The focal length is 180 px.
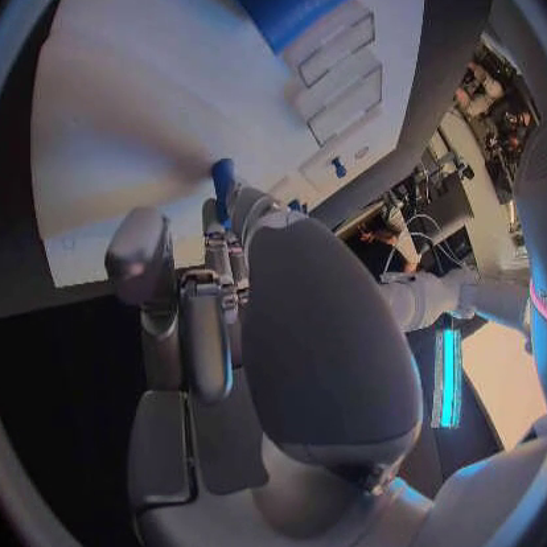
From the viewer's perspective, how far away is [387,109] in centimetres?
14.4

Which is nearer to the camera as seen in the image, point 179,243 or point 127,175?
point 127,175

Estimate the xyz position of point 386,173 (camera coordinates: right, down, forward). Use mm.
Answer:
(298, -207, 379)

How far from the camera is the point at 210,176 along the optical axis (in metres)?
0.133

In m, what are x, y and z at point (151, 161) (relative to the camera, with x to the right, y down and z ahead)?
(-0.079, -0.056, 0.089)

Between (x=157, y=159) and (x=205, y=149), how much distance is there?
33mm

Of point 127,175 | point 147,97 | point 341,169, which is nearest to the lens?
point 147,97

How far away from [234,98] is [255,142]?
1.61 inches

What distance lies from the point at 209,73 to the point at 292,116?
0.239 ft

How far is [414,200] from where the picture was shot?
2.163 ft

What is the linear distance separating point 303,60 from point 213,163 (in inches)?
3.41

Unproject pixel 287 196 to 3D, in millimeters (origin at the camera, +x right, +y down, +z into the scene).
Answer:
(19, -85, 234)

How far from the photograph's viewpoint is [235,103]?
8.9 centimetres

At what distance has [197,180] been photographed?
127 millimetres

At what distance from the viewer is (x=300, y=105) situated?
10.7 cm

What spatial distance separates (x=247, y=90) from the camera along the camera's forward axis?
8.5cm

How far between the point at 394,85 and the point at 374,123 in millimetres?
50

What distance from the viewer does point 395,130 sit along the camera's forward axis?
0.195m

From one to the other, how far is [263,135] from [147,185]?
3.66 inches

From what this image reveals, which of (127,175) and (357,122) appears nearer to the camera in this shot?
(127,175)

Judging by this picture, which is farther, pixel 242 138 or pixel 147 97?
pixel 242 138

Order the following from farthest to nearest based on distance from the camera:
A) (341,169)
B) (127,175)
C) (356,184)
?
1. (356,184)
2. (341,169)
3. (127,175)

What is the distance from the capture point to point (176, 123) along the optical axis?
0.260 feet
